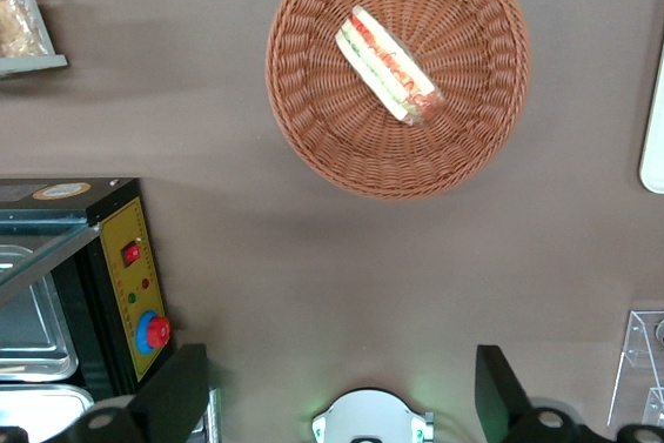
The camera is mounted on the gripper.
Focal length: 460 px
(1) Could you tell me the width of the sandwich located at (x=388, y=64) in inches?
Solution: 2.1
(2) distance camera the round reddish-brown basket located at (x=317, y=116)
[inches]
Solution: 22.4
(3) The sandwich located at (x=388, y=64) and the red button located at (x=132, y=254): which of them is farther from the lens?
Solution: red button
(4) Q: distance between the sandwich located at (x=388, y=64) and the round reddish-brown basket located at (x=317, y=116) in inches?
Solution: 5.5
